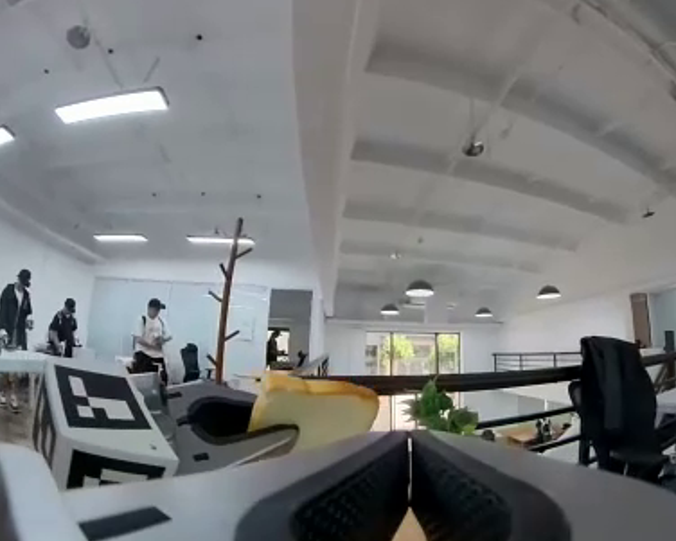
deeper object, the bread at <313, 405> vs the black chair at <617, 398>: the black chair
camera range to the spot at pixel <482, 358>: 19.1 ft
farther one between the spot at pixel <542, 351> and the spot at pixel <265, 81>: the spot at pixel <542, 351>
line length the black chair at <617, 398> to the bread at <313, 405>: 4.5 ft
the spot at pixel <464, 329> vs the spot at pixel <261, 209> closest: the spot at pixel <261, 209>
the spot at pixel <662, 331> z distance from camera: 10.1 ft
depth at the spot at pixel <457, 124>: 9.3 ft
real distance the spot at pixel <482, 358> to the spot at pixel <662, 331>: 14.4 ft
